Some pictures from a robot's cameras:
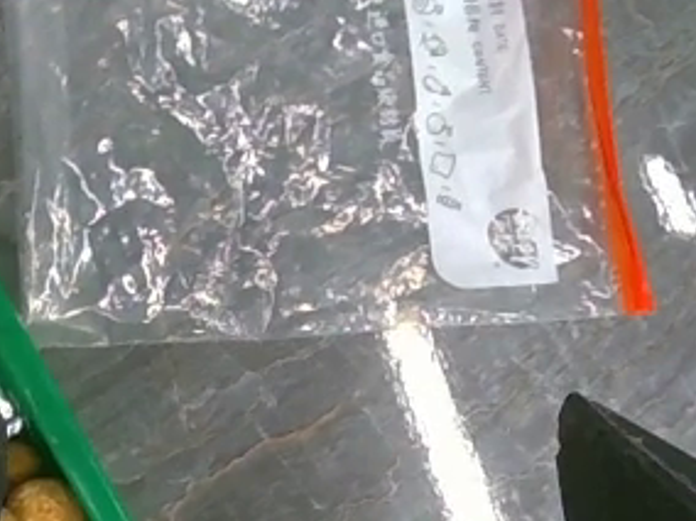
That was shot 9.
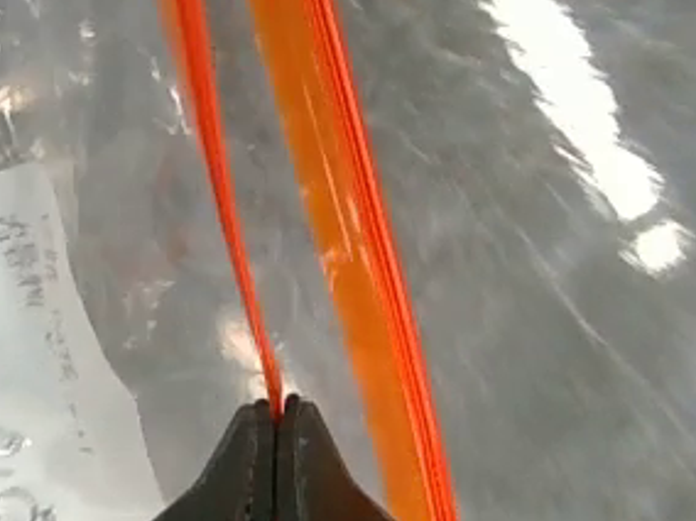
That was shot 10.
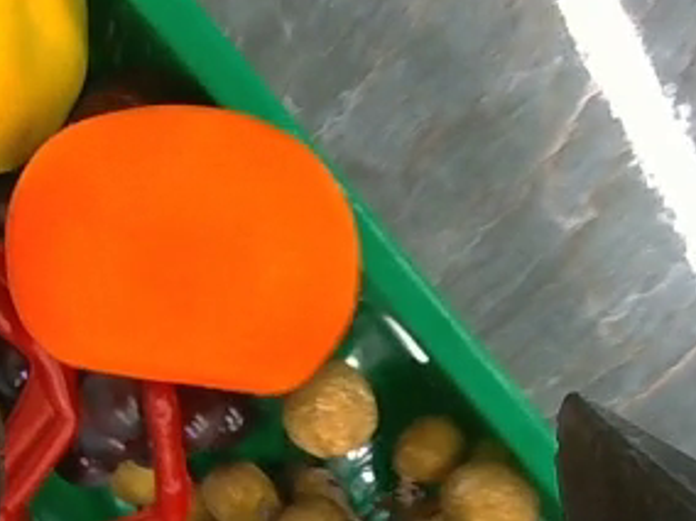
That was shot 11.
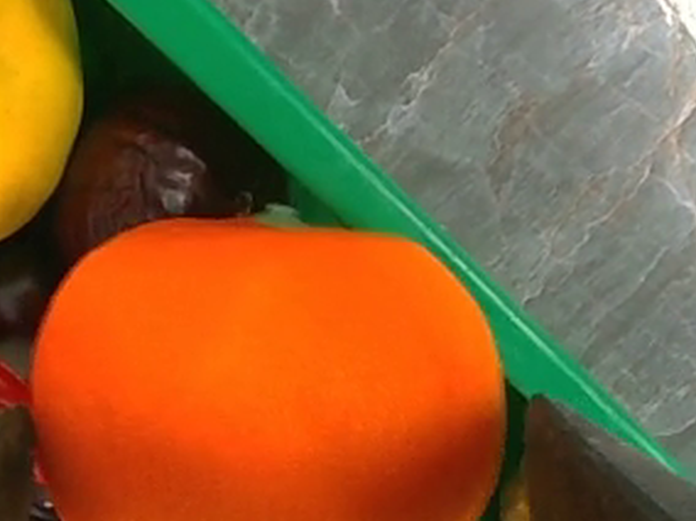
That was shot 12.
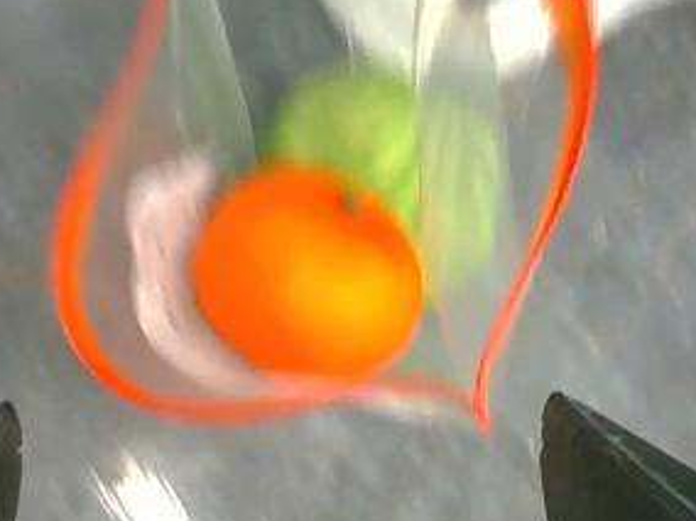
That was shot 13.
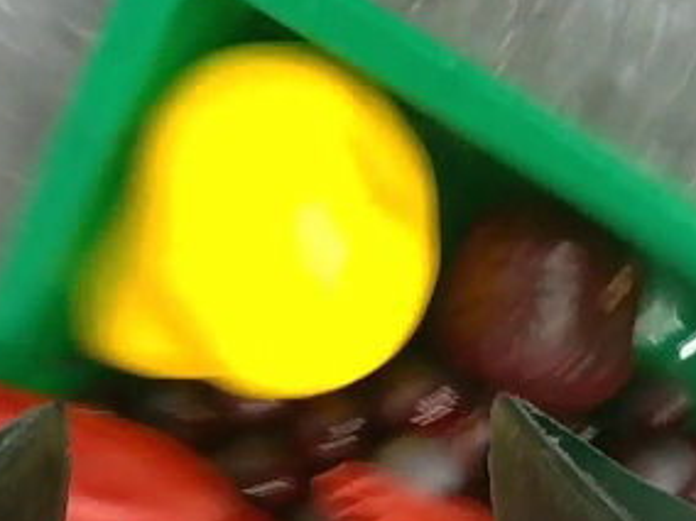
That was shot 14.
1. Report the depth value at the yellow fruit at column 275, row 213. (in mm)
185 mm
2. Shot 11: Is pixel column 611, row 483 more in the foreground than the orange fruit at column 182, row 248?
yes
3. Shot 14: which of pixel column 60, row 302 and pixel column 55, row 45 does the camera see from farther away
pixel column 55, row 45
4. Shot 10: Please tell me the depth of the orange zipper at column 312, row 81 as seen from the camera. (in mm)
182 mm
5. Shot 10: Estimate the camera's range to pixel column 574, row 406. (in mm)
224 mm
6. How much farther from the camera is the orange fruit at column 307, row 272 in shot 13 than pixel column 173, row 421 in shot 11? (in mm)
61 mm
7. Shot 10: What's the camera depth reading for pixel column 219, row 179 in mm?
189 mm
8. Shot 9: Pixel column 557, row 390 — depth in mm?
419 mm
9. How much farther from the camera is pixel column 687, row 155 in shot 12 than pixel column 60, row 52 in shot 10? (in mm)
70 mm
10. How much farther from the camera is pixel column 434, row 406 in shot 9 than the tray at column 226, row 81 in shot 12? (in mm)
238 mm
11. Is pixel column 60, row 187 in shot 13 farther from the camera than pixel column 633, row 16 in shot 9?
no
